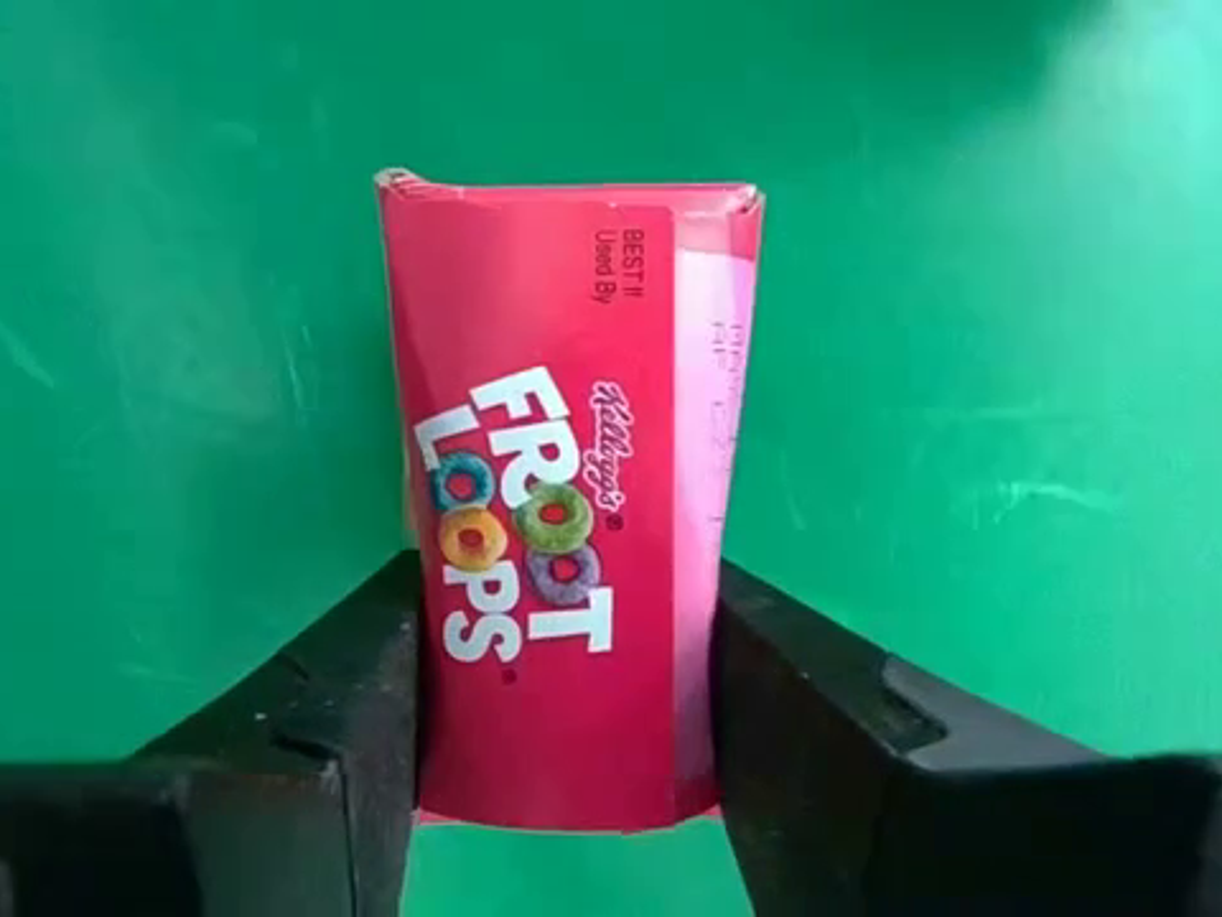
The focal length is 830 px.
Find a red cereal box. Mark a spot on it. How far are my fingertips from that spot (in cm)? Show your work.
Where the fingertips would meet: at (577, 594), depth ≈ 10.9 cm
Red cereal box: at (571, 291), depth ≈ 8.3 cm
Forward = object depth − fingertip depth = 8.3 − 10.9 = -2.6 cm
Right of the fingertips ≈ -0.3 cm
Down from the fingertips ≈ -3.5 cm
Straight-line distance = √(forward² + right² + down²) = √((-2.6)² + (-0.3)² + (-3.5)²) = 4.4 cm
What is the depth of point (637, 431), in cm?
8.4
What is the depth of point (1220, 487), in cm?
24.3
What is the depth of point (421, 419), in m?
0.087
